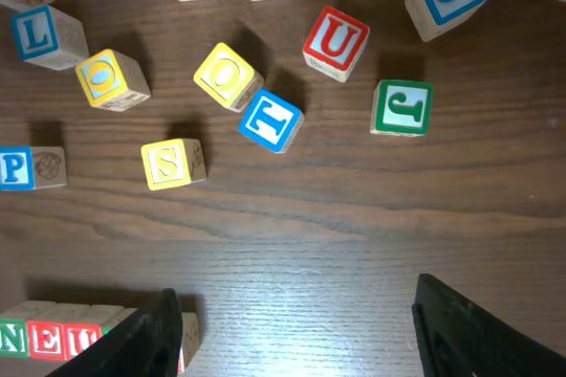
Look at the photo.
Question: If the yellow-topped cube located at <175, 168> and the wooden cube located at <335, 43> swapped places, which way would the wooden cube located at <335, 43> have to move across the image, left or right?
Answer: Left.

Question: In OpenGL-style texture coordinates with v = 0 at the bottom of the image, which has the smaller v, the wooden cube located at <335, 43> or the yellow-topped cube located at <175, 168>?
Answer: The yellow-topped cube.

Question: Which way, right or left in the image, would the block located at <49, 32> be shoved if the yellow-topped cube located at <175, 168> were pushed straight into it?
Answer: Left.

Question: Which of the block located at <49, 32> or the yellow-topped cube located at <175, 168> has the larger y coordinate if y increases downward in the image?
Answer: The yellow-topped cube.

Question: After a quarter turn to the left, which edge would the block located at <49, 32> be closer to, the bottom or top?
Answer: Bottom.

